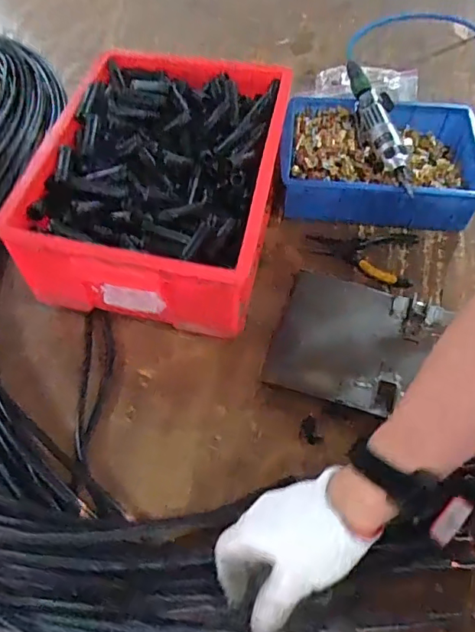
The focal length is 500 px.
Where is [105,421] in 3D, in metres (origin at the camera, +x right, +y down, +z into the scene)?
(-0.164, 0.131, 0.612)

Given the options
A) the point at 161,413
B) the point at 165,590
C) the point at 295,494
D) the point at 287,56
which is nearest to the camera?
the point at 295,494

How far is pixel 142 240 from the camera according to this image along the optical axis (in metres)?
0.613

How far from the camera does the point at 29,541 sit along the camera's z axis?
496 millimetres

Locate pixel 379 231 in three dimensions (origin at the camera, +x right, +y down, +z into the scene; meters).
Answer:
(0.215, -0.128, 0.753)

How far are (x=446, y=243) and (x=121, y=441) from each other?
0.548 metres

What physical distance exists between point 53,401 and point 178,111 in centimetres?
44.0

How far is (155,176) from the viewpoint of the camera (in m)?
0.663

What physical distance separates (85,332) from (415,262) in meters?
0.484

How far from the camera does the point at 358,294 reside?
68.5 cm

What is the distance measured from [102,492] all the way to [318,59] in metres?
0.927

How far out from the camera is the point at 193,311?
612mm

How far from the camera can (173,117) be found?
71.5cm

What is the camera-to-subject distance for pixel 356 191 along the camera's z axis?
2.304ft

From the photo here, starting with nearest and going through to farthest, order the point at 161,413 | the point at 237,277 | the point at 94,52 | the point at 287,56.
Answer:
the point at 237,277 → the point at 161,413 → the point at 287,56 → the point at 94,52

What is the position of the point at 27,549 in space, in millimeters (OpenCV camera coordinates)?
(-211, 235, 492)

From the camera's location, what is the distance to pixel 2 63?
3.153 feet

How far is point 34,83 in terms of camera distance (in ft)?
3.083

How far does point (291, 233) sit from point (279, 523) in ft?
1.514

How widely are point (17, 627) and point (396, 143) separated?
72.4 cm

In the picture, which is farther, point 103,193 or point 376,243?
point 376,243

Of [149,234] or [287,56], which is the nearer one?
[149,234]

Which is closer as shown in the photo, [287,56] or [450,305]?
[450,305]
